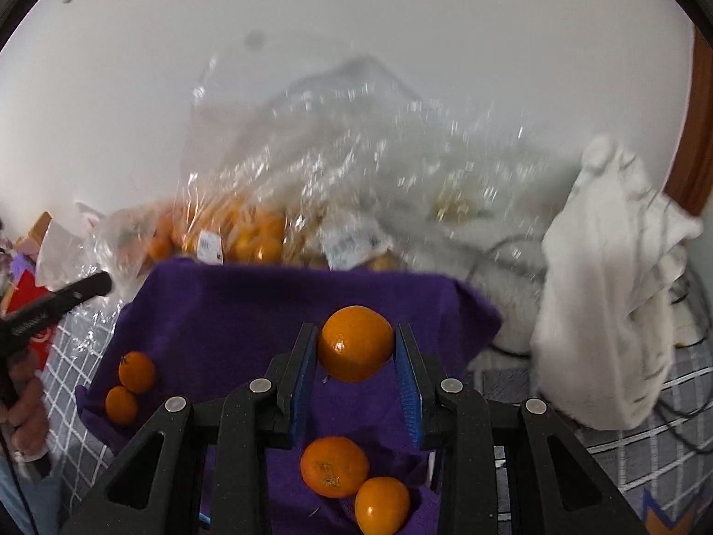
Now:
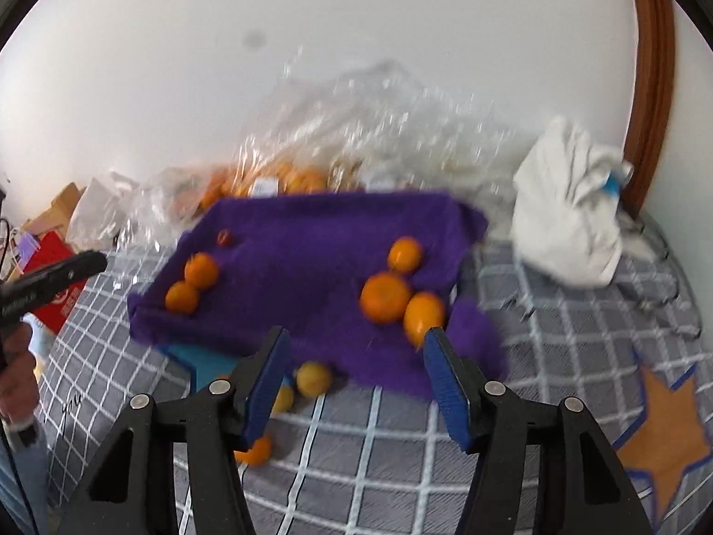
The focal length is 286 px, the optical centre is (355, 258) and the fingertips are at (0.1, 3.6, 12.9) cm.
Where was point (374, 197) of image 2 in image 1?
[339, 275]
